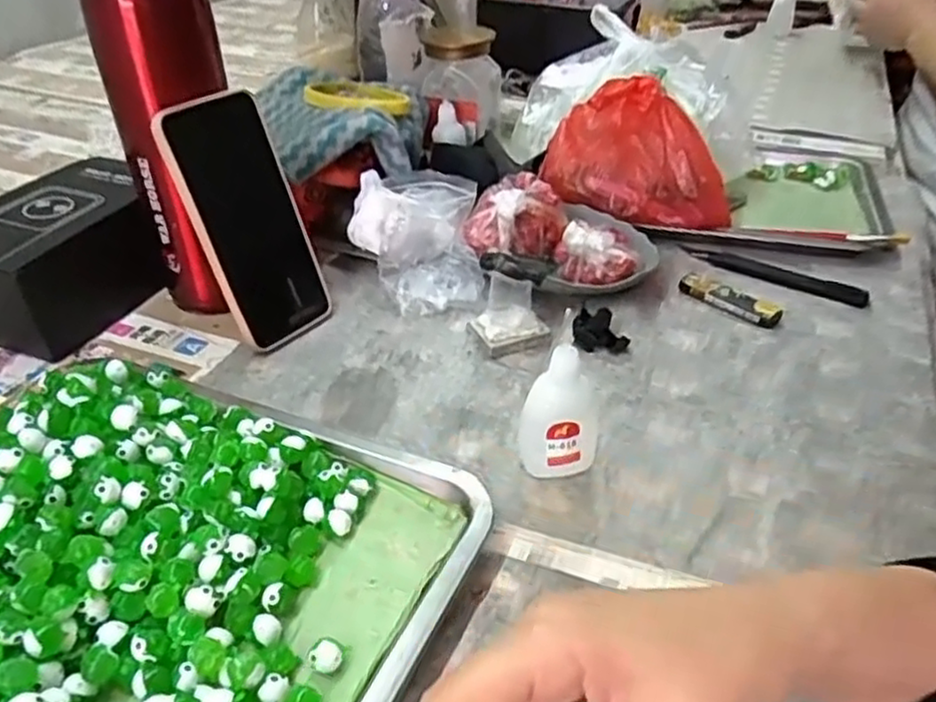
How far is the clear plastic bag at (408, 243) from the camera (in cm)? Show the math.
Edge pixels: (419, 171), (419, 315)
Real size ≈ 11.6 cm
Apparent size = 315 − 171 = 144 px
Focal length ≈ 700 px
Distance from the camera = focal length × real size / apparent size = 700 × 11.6 / 144 = 56.4 cm
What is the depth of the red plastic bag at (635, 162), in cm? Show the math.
Edge pixels: (538, 172), (720, 172)
Real size ≈ 15.1 cm
Apparent size = 720 − 538 = 182 px
Distance from the camera = focal length × real size / apparent size = 700 × 15.1 / 182 = 58.1 cm
